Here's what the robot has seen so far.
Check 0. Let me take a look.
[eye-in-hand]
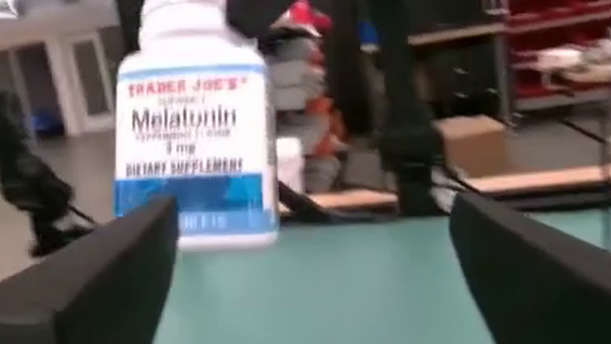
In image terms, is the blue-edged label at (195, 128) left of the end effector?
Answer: yes
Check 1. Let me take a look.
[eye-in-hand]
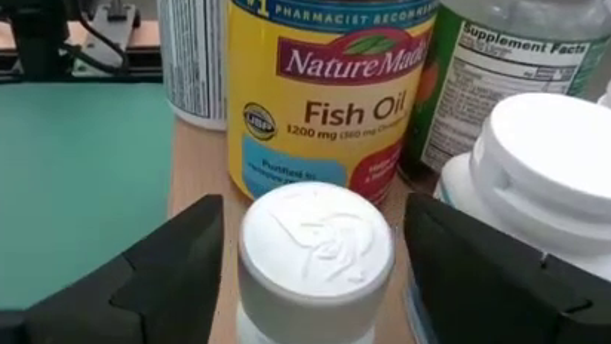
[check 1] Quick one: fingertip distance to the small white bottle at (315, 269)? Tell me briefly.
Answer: 0.8 inches, roughly.
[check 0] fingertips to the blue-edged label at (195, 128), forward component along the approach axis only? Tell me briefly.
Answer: I'd say 1.4 inches.
